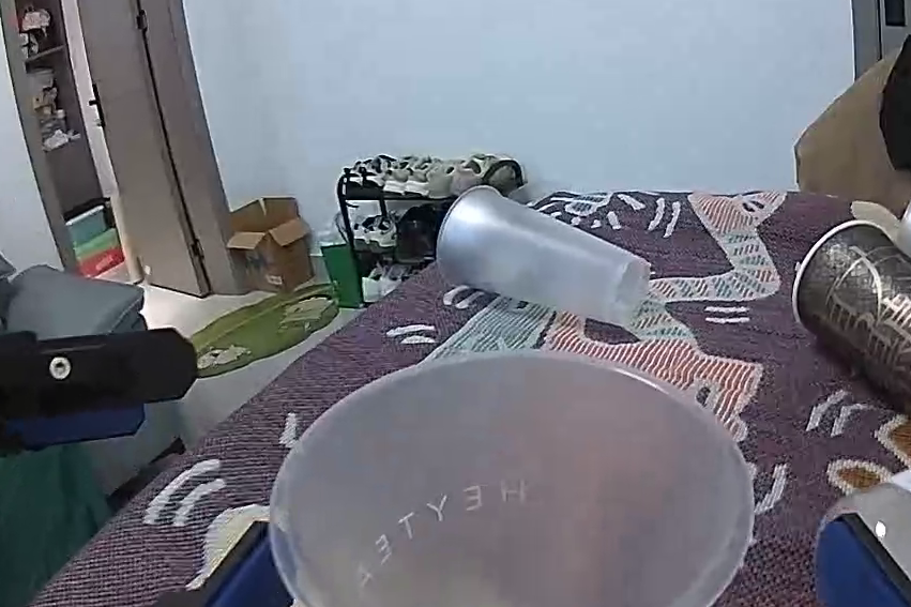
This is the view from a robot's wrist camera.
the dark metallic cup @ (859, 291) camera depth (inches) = 14.1
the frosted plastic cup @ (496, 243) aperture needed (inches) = 2.6
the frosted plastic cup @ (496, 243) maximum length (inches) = 6.7
